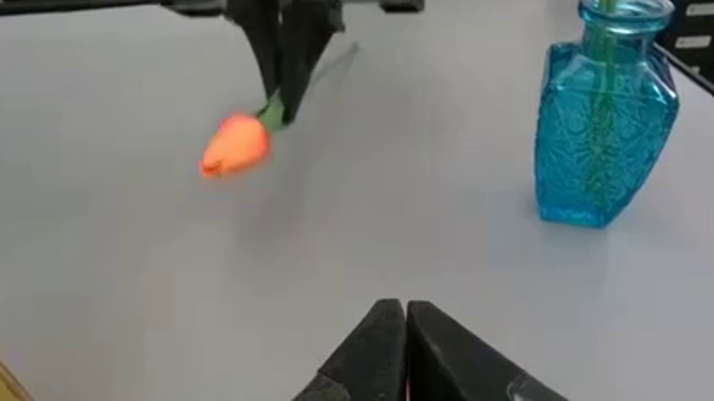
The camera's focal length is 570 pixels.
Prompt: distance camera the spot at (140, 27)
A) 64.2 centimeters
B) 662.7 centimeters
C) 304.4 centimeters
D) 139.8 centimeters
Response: A

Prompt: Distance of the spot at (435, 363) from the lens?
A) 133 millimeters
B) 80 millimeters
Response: B

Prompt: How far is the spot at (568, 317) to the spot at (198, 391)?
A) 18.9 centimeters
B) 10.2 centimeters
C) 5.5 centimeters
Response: A

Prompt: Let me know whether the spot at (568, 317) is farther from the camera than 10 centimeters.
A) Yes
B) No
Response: A

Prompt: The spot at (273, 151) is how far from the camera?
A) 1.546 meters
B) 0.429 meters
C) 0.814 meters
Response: B

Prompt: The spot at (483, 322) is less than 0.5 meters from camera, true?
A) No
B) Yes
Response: B

